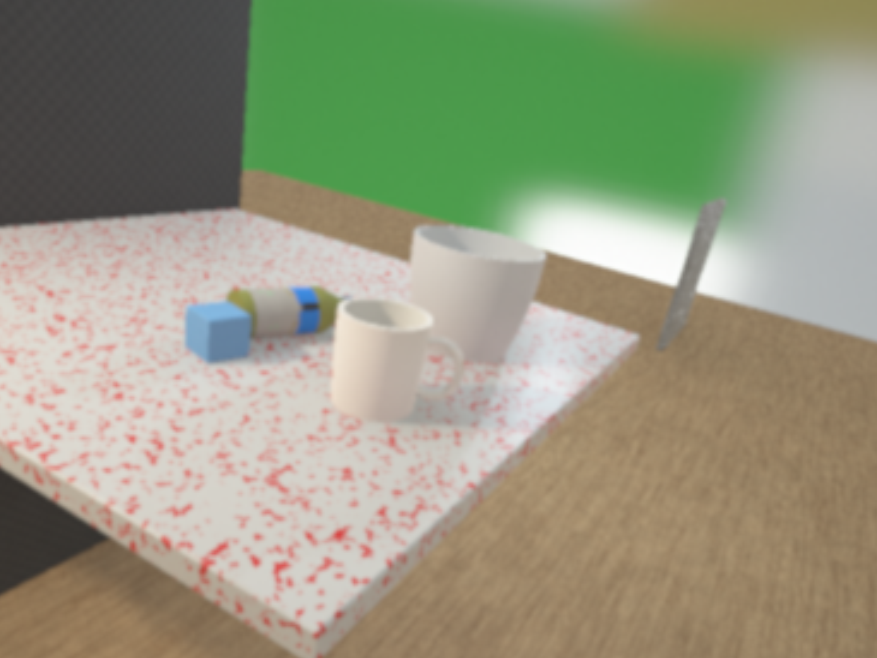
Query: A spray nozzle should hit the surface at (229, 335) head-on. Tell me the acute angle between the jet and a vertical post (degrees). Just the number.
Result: 90
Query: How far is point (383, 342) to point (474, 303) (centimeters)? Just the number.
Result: 22.3
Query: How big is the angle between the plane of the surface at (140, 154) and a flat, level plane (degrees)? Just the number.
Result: 90
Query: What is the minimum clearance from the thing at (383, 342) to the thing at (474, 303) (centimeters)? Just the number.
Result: 12.0
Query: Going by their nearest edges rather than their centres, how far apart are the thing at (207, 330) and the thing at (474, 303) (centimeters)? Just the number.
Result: 22.4
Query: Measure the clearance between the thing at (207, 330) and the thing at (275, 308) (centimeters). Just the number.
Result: 0.9
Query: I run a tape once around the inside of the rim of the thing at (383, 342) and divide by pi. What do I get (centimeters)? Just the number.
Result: 8.8
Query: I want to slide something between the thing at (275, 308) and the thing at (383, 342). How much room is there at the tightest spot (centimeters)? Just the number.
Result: 12.8
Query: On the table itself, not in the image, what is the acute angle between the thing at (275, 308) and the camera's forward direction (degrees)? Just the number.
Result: 49
